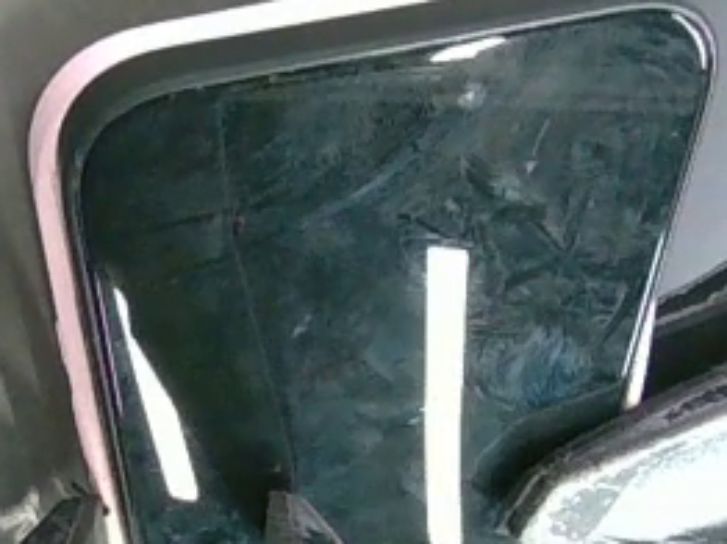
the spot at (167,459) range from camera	13.1 centimetres
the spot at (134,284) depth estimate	11.5 centimetres
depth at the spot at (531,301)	14.1 centimetres
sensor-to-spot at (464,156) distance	12.4 centimetres
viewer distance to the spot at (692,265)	26.0 centimetres
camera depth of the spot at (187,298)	11.9 centimetres
